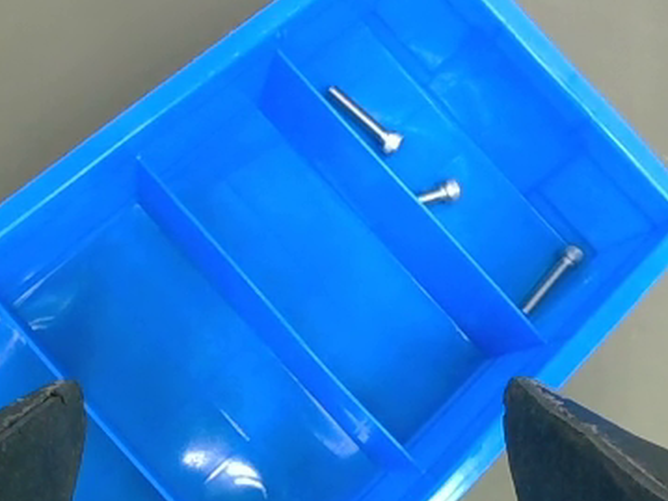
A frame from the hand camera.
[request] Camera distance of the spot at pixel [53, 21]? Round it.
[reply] 38 centimeters
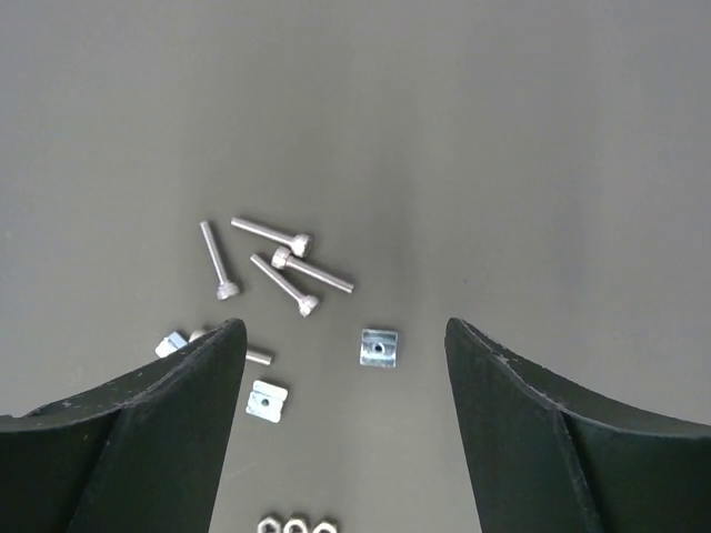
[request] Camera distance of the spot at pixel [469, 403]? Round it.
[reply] 12 centimeters
